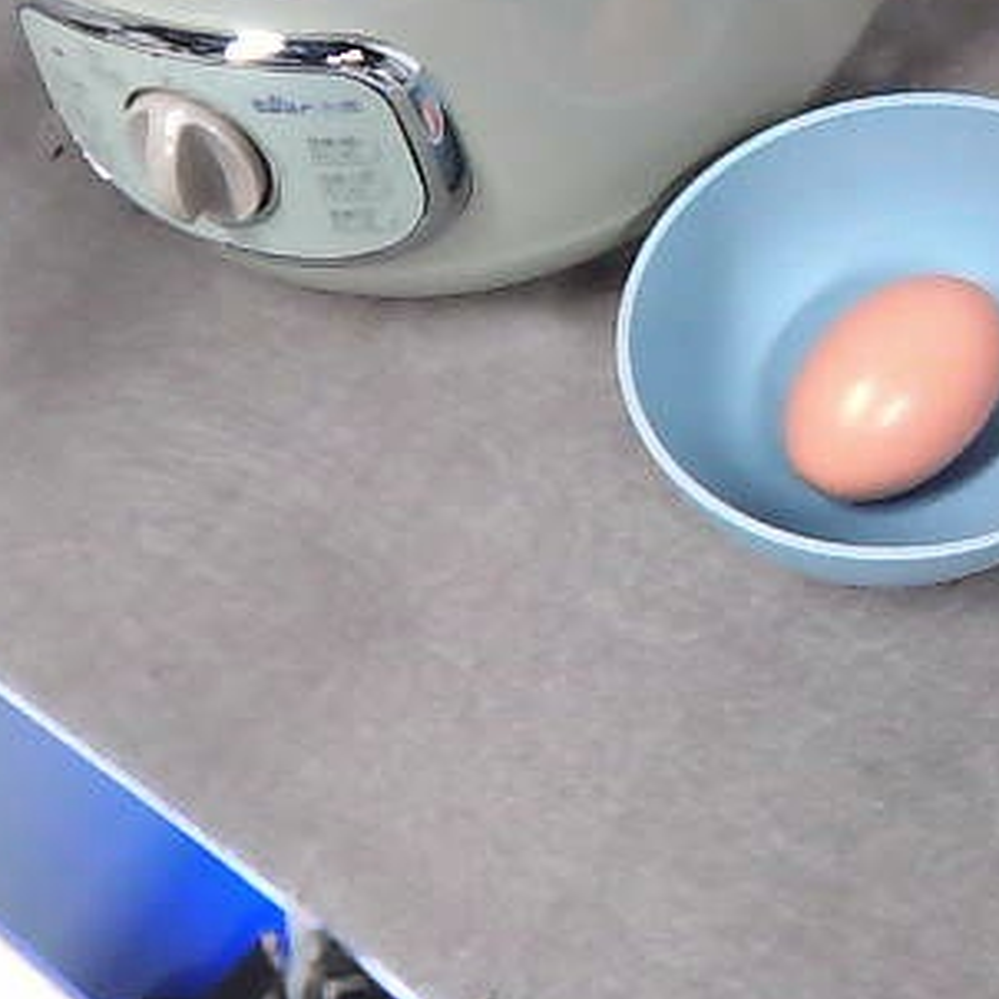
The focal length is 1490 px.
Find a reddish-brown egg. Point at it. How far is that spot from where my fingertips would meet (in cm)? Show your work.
Where the fingertips would meet: at (299, 974), depth ~ 13.4 cm
Reddish-brown egg: at (901, 385), depth ~ 34.2 cm
Ahead = object depth - fingertip depth = 34.2 - 13.4 = 20.8 cm
Right of the fingertips ~ 13.7 cm
Down from the fingertips ~ -9.5 cm
Distance = sqrt(ahead**2 + right**2 + down**2) = sqrt(20.8**2 + 13.7**2 + (-9.5)**2) = 26.7 cm
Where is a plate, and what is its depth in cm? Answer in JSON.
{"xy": [706, 266], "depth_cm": 36.5}
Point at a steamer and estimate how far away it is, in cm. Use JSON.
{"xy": [540, 67], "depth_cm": 33.1}
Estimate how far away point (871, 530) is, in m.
0.363
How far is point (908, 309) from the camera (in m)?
0.346
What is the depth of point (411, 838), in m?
0.380
